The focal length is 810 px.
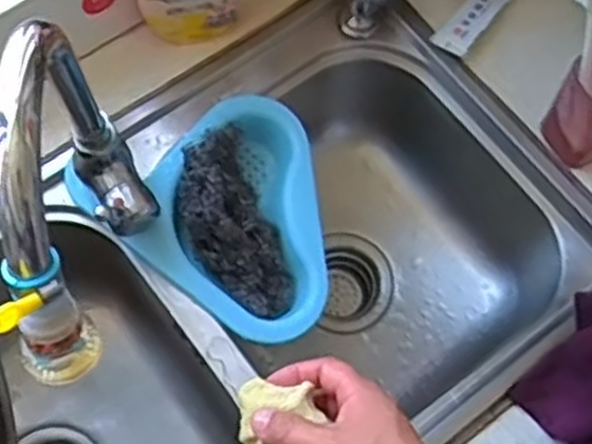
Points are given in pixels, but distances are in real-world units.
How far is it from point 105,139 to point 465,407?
36.7cm

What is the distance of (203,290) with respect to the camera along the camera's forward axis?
70.6 cm

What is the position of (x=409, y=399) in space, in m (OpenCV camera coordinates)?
(0.116, 0.182, 0.832)

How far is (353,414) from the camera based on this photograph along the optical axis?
0.504 m

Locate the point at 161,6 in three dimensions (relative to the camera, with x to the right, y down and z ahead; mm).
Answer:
(-121, -193, 723)

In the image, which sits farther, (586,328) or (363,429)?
(586,328)

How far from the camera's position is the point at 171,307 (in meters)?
0.703

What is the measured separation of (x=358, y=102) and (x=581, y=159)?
0.231 metres

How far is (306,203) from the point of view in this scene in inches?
29.12

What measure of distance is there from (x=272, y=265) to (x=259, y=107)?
0.148 meters

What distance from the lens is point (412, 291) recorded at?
88.3 cm

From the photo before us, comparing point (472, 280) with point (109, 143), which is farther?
point (472, 280)

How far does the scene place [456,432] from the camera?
2.186 feet

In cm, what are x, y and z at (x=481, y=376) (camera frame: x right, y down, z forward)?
(15.8, 13.2, 69.3)

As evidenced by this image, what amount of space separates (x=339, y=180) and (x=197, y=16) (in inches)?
10.22

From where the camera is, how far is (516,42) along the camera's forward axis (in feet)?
2.803

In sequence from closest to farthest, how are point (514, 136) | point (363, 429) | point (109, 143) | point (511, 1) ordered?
1. point (363, 429)
2. point (109, 143)
3. point (514, 136)
4. point (511, 1)

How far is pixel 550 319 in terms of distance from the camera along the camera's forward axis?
0.711m

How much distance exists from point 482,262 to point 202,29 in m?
0.383

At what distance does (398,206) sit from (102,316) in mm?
345

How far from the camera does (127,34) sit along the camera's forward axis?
2.465ft

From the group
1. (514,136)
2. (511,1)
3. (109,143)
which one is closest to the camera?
(109,143)

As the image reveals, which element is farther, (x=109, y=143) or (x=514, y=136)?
(x=514, y=136)
